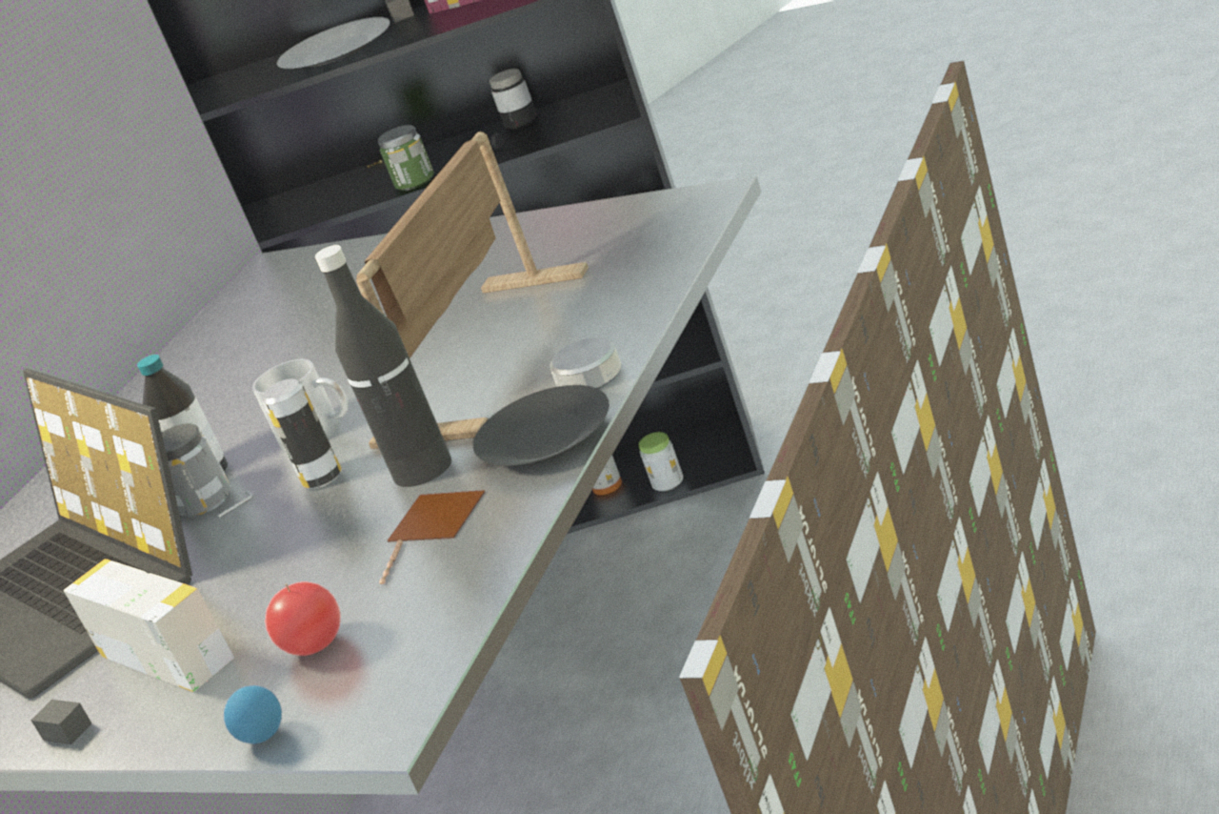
Q1. Find the distance between the jar located at [194, 470] and the camera.
A1. Approx. 2.16m.

Q2. Find the distance between the laptop located at [92, 525] and the camera.
A2. Approx. 2.21m.

Q3. Find the distance between the bottle located at [384, 380] and the camera.
A3. Approx. 2.01m.

Q4. Find the distance between pixel [1184, 68] and the camera.
A4. Approx. 4.66m.

Q5. Find the distance between pixel [209, 395] and the camera.
A5. Approx. 2.52m.

Q6. Find the distance between pixel [445, 651] and the camera.
A6. Approx. 1.76m.

Q7. Please tell me whether pixel [310, 587] or pixel [729, 72] is farther from the camera.
A7. Pixel [729, 72].

